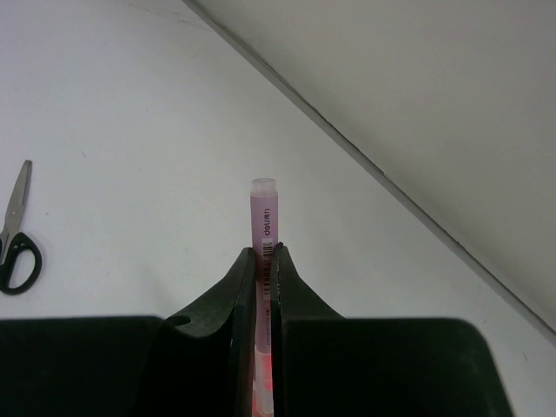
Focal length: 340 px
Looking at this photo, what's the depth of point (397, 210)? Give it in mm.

411 mm

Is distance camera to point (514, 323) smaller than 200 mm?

no

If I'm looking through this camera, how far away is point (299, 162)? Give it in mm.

432 mm

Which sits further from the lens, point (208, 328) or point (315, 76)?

point (315, 76)

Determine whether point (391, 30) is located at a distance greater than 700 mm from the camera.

no

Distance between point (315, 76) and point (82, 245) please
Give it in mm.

356 mm

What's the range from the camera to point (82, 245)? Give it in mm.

332 mm

